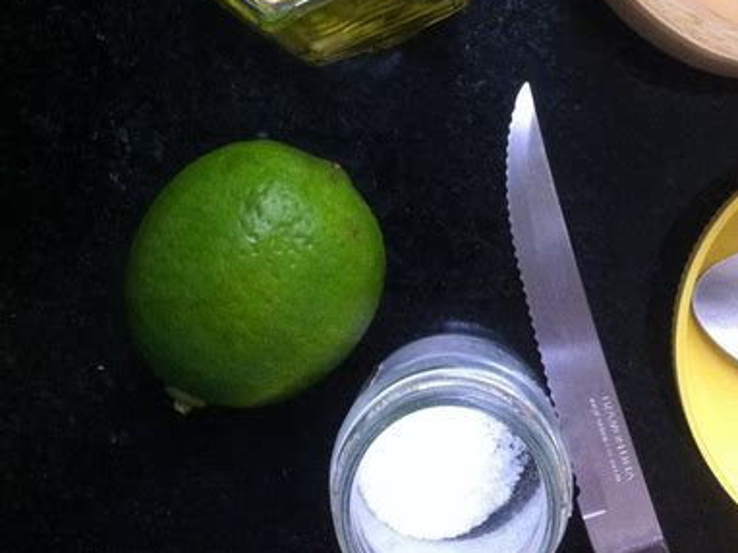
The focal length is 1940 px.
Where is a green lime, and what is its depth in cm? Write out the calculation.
Pixel: (252, 275)
Edges: (167, 387), (337, 167)
Size in pixels = sqrt((337 - 167)^2 + (387 - 167)^2) = 278 px
Real size ≈ 6.1 cm
Depth = focal length * real size / size in pixels = 1940 * 6.1 / 278 = 42.6 cm
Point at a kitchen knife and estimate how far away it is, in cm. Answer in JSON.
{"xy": [594, 416], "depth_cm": 45.2}
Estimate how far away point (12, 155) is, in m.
0.48
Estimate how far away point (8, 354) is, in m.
0.48
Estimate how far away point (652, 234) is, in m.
0.47
